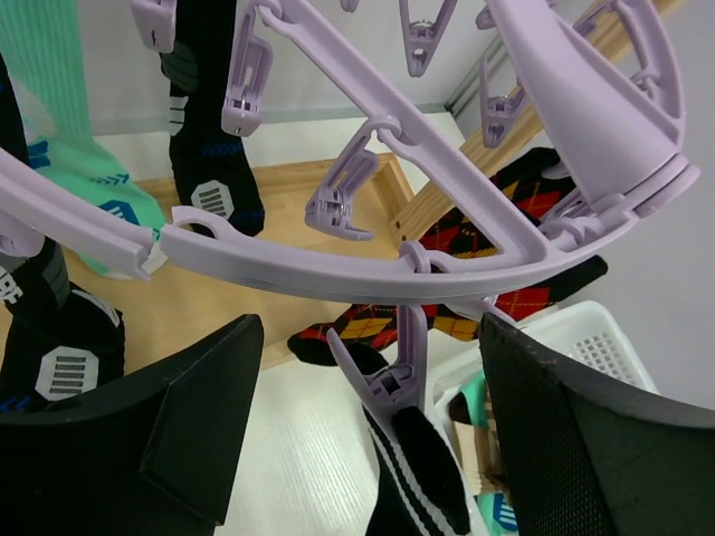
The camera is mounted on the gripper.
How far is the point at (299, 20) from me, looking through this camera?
~0.146 m.

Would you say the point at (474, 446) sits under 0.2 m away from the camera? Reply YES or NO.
NO.

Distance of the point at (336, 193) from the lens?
~0.173 m.

